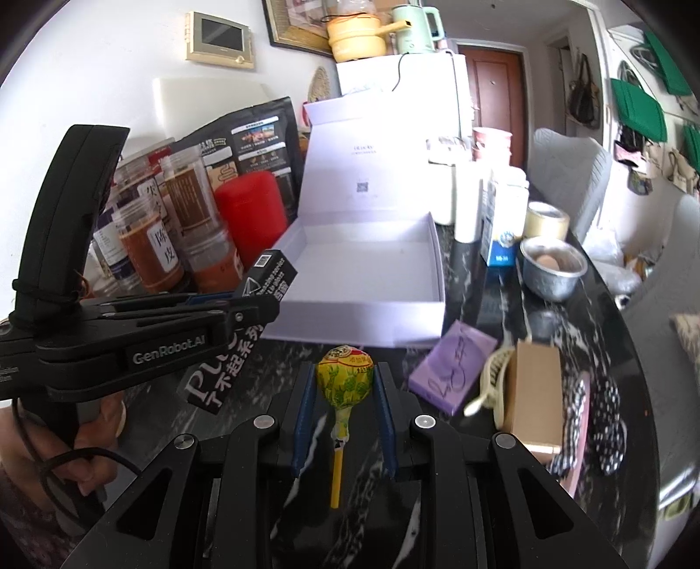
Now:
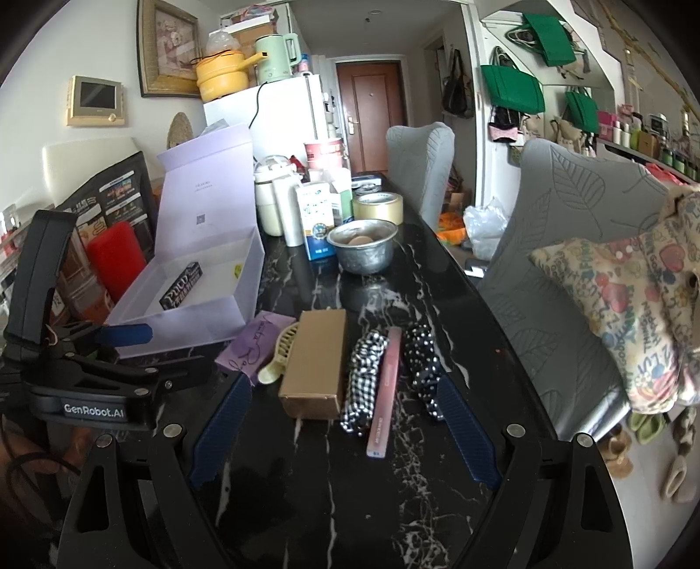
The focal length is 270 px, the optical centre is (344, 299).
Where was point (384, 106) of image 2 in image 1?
[505, 97]
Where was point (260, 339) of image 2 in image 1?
[463, 360]
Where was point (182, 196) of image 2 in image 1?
[336, 156]
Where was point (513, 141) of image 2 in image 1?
[635, 166]
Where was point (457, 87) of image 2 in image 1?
[585, 95]
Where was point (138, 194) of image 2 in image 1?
[282, 143]
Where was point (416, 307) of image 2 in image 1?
[594, 351]
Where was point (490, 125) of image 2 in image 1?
[616, 143]
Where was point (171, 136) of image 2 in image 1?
[312, 89]
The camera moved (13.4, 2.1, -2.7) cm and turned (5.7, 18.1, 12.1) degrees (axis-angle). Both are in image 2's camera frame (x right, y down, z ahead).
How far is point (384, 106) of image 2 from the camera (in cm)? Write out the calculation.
Match in image 1: (505, 97)
Lens distortion: too large to triangulate
Depth by eye ≈ 309.6 cm
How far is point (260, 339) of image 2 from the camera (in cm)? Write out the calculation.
Match in image 1: (463, 360)
Lens distortion: too large to triangulate
Depth by eye ≈ 27.2 cm
